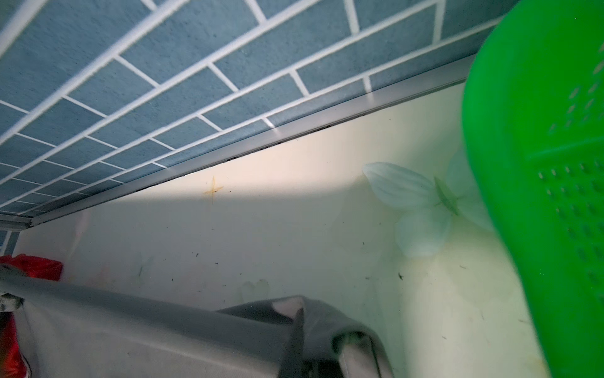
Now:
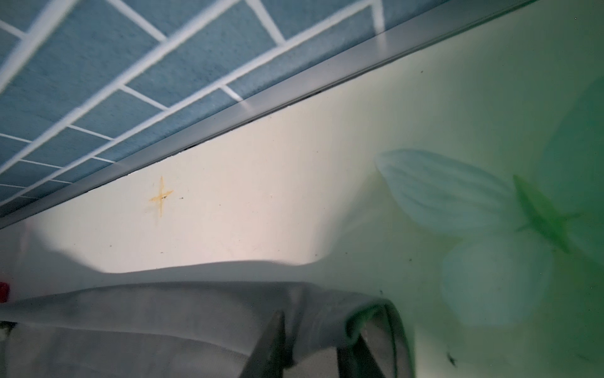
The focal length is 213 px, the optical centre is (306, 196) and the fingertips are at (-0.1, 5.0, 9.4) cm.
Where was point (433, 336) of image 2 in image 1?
[391, 265]
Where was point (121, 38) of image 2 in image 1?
[212, 89]
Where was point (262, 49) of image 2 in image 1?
[294, 98]
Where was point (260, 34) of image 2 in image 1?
[295, 90]
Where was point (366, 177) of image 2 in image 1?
[356, 177]
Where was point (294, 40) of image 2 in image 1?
[315, 94]
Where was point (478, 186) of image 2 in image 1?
[417, 182]
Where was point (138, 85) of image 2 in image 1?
[209, 115]
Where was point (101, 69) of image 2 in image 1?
[191, 105]
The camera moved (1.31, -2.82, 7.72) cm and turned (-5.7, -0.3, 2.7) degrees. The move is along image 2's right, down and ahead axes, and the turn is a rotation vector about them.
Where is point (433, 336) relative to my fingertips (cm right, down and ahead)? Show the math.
Match in image 1: (391, 265)
Lens distortion: small
With the camera's turn undone = (391, 265) rotated by (5.7, 0.3, -2.7) degrees = (393, 238)
Disparity in y = 238 - 336 = -98 px
Pixels from centre = 238 - 196 = 42 px
Depth = (focal length * move down - pixels from centre * move ahead) / disparity = (213 * (-2.82) - 42 * 7.72) / (-98) = (-600.66 - 324.24) / (-98) = -924.9 / (-98) = 9.4 cm
Right of the camera ≈ 5.6 cm
Down from the camera ≈ 5.8 cm
Offset = (right, down, depth) - fingertips = (5.6, 5.8, 9.4) - (-0.1, 5.0, 9.4) = (5.7, 0.8, 0.0) cm
Is that point where the fingertips would close? no
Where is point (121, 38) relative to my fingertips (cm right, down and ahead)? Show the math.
Match in image 1: (212, 89)
Lens distortion: small
With the camera's turn undone = (212, 89) rotated by (5.7, 0.3, -2.7) degrees = (202, 66)
Disparity in x = 202 - 121 = 81 px
Pixels from centre = 202 - 306 = -104 px
Depth = (focal length * move right - pixels from centre * move ahead) / disparity = (213 * 1.31 - (-104) * 7.72) / 81 = (279.03 - (-802.88)) / 81 = 1081.91 / 81 = 13.4 cm
Right of the camera ≈ -11.7 cm
Down from the camera ≈ -9.4 cm
Offset = (right, down, depth) - fingertips = (-11.7, -9.4, 13.4) - (-0.1, 5.0, 9.4) = (-11.6, -14.4, 4.0) cm
Is that point where the fingertips would close? no
